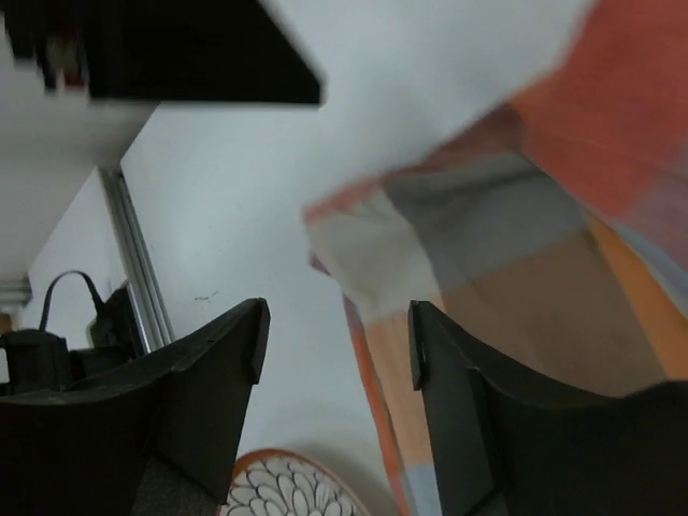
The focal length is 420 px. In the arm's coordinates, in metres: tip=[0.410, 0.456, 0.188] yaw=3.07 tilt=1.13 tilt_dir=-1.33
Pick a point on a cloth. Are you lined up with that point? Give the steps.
Cloth: pixel (541, 225)
Where the gripper would land if lowered straight down: (475, 316)
Error right in the image ≈ 0.044 m
Error up in the image ≈ 0.054 m
Image right, in the arm's axes = (cos(yaw), sin(yaw)) = (cos(3.07), sin(3.07)) = (-0.997, 0.072)
Image up, in the arm's axes = (-sin(yaw), cos(yaw)) = (-0.072, -0.997)
Move = error right · image right + error up · image up = 0.044 · (-0.997, 0.072) + 0.054 · (-0.072, -0.997) = (-0.048, -0.051) m
Target = tip + move = (0.410, 0.456) + (-0.048, -0.051) = (0.362, 0.405) m
Length of the move = √((-0.048)² + (-0.051)²) = 0.070 m
Lined up (within 0.02 m)? 0.070 ≥ 0.02, so no
